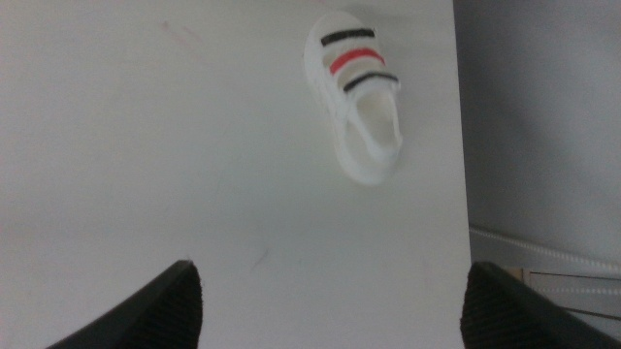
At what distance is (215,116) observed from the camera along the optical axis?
1.062 ft

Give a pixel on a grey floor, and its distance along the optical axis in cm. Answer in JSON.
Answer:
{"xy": [543, 116], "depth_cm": 45.1}

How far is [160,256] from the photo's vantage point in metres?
0.299

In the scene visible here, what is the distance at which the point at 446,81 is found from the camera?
35.6 centimetres

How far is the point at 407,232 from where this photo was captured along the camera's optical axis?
0.327m

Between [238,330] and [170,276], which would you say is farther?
[238,330]

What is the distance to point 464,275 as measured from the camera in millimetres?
326

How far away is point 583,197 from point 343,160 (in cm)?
25.4

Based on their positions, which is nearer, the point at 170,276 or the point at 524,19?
the point at 170,276

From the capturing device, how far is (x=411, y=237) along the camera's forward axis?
32.7 centimetres

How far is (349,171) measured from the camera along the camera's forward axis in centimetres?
31.3

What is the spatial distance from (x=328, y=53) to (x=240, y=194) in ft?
0.384

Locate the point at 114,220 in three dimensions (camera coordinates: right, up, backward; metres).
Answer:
(-0.129, -0.030, -0.300)

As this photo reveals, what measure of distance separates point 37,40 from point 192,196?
159mm

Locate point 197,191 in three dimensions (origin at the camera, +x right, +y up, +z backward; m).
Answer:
(-0.076, -0.010, -0.311)

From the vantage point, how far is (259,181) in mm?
319

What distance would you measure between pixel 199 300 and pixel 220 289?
0.194 metres
